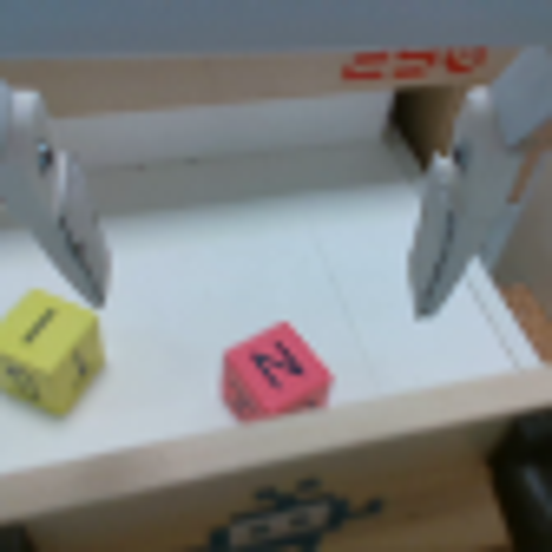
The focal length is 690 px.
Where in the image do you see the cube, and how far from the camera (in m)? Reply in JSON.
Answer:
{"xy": [49, 345], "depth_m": 0.283}

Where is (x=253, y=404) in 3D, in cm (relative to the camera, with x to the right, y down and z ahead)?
(-1.2, 5.2, 28.4)

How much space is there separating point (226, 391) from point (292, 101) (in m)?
0.186

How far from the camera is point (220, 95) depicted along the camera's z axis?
324 mm

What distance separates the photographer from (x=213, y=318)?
0.346 meters

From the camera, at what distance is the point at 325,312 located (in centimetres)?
35.5

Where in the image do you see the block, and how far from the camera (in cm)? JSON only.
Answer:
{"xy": [272, 371], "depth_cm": 28.7}

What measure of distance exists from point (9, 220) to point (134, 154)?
0.258 ft

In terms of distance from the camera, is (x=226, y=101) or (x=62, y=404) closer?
(x=62, y=404)

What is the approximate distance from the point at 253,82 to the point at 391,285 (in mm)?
129

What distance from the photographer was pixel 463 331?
35.4 centimetres

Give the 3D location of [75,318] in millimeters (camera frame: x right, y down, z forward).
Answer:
(-88, 18, 294)

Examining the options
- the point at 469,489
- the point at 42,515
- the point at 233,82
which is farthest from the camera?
the point at 233,82

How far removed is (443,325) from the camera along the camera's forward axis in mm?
356

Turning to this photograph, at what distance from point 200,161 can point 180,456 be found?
0.237 m

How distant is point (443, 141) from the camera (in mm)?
418

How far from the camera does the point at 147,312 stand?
1.133 feet

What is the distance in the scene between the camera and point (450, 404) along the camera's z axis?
0.797 feet

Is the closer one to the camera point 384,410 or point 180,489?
point 180,489
